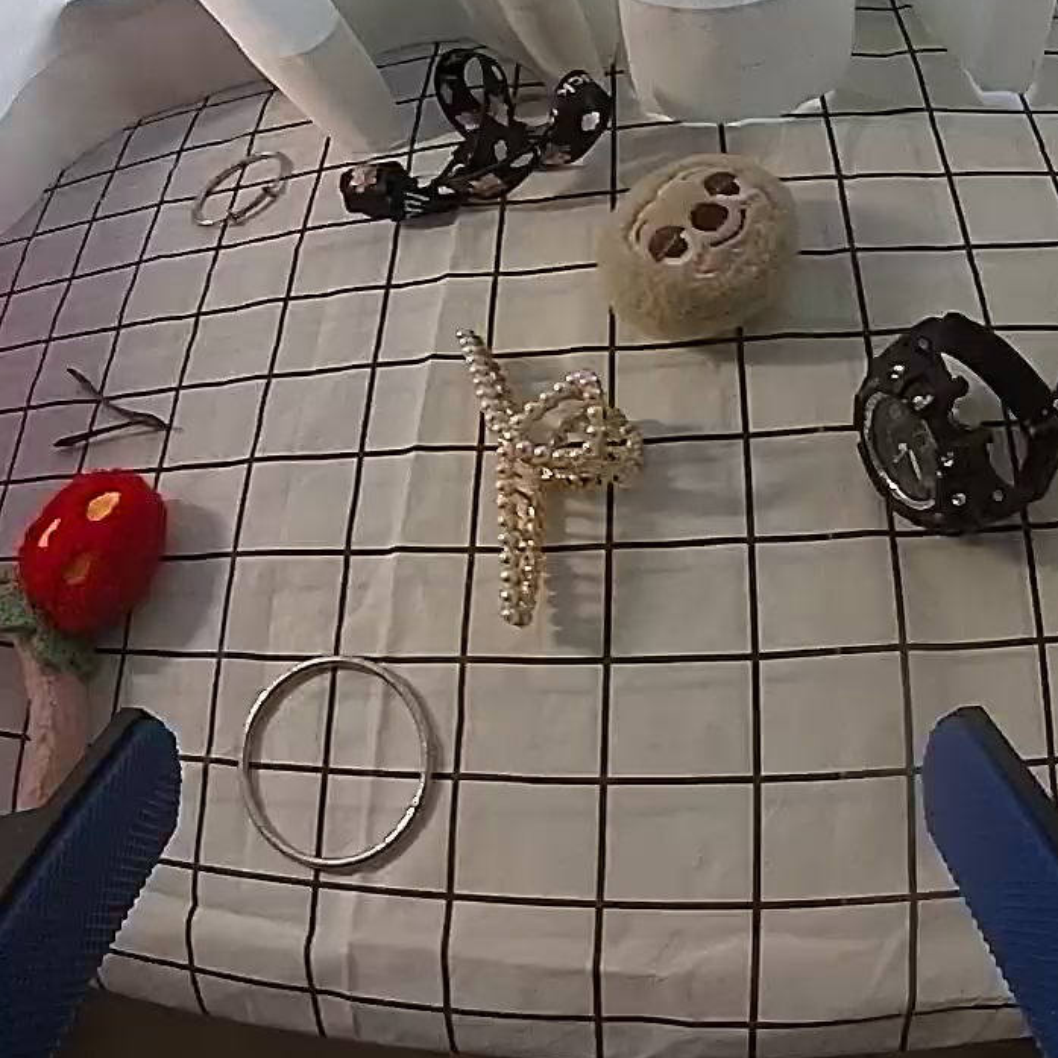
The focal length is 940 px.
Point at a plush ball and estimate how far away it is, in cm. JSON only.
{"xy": [700, 246], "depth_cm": 30.8}
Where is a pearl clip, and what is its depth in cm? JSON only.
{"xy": [548, 459], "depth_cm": 29.9}
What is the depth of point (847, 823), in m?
0.258
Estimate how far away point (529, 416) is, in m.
0.306
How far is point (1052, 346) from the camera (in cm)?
30.8
